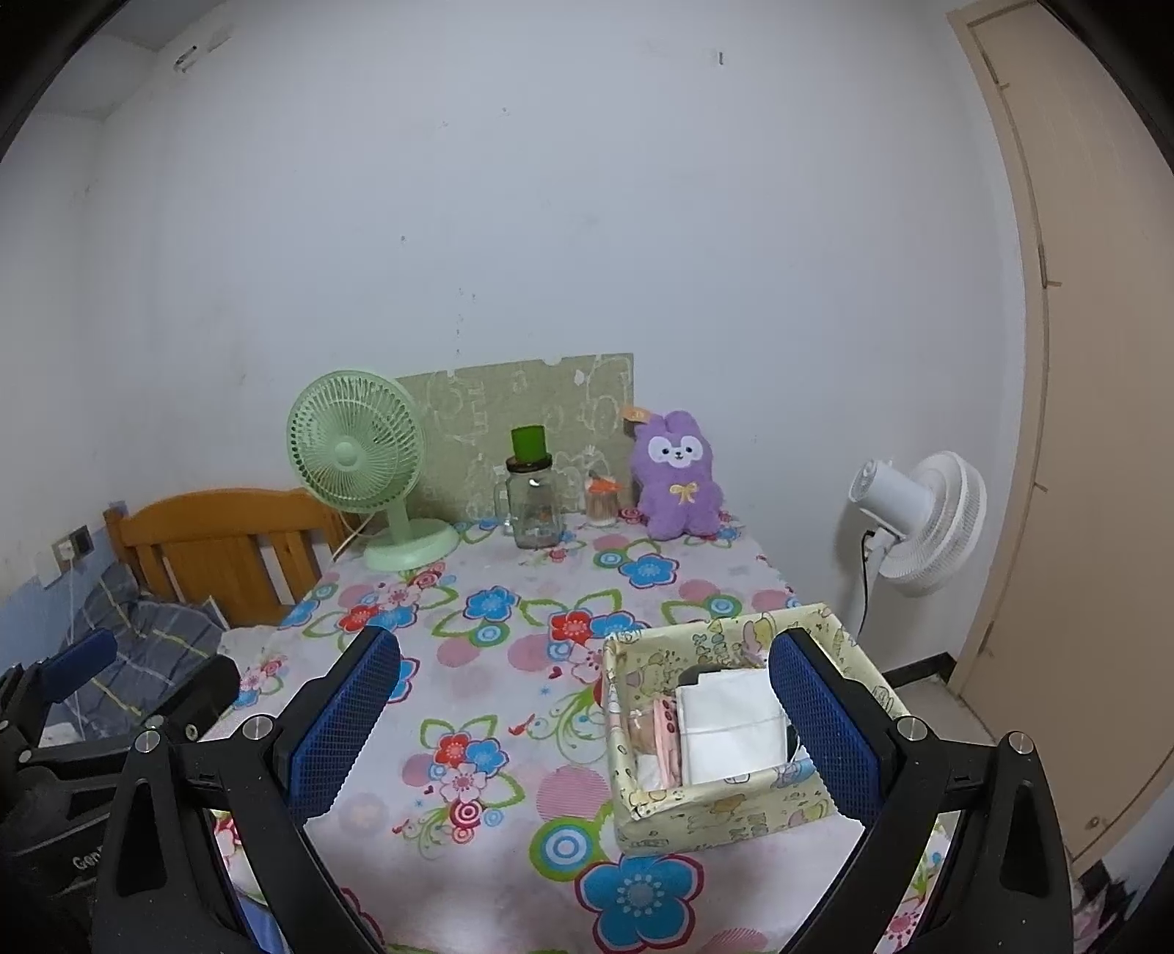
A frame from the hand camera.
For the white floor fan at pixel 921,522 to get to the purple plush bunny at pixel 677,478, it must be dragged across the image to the left.
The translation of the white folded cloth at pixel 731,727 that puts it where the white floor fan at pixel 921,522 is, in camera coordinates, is 51.9cm right, 10.9cm up and 39.9cm forward.
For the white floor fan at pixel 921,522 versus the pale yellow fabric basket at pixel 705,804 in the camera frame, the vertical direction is up.
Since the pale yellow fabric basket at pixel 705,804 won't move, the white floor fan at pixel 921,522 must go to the left in the image to meet it.
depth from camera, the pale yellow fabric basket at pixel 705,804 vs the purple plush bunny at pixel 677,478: closer
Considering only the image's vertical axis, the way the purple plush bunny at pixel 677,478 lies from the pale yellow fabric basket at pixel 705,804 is up.
